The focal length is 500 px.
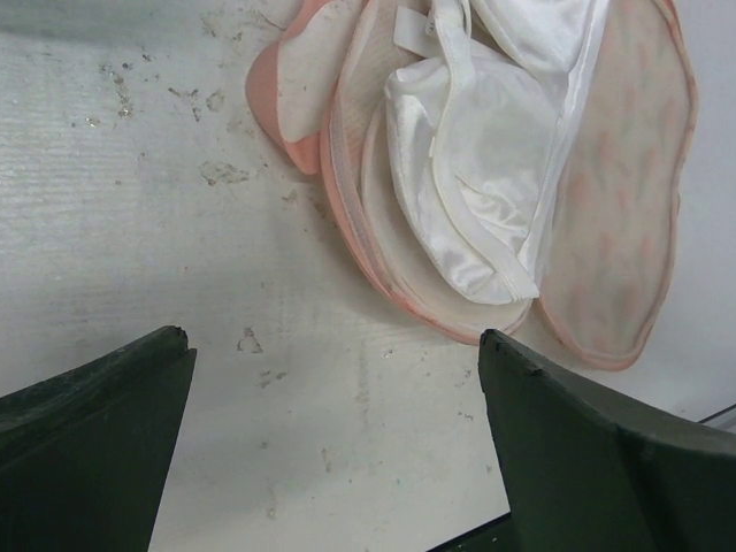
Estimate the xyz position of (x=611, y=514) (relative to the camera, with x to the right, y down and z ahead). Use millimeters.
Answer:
(36, 35, 73)

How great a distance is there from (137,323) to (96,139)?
76mm

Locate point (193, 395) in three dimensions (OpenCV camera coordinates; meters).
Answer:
(-0.079, 0.054, 0.220)

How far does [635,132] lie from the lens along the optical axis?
41.6 cm

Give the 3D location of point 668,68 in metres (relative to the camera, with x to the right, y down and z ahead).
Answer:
(0.261, -0.181, 0.441)

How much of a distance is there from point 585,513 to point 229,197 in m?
0.19

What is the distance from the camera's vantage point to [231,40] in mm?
224

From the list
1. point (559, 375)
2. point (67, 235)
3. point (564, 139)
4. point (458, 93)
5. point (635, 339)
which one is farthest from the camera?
point (635, 339)

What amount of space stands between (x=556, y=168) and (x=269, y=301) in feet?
0.63

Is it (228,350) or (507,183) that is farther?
(507,183)

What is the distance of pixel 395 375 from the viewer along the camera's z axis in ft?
0.94

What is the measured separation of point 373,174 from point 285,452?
144 millimetres

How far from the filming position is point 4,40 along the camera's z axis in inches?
6.93

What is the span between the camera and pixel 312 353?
0.835ft

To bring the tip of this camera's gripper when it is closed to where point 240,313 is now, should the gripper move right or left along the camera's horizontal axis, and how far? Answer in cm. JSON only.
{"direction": "left", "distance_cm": 4.9}

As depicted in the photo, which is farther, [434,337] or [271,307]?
[434,337]

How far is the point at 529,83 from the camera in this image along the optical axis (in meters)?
0.28

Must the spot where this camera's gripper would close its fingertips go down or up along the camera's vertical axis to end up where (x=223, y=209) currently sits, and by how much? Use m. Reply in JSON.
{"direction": "up", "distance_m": 0.049}

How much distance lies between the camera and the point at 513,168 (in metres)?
0.28

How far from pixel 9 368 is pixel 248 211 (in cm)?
11.5

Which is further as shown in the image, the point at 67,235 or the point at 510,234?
the point at 510,234

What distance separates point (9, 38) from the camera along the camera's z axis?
177 millimetres

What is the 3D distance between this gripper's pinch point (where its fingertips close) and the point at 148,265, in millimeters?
104

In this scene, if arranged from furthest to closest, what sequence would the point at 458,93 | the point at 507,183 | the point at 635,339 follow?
the point at 635,339
the point at 507,183
the point at 458,93

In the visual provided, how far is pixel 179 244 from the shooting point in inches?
8.46

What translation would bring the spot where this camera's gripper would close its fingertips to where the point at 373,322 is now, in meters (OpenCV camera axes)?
(0.013, 0.007, 0.126)

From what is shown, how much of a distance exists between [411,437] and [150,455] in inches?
7.94
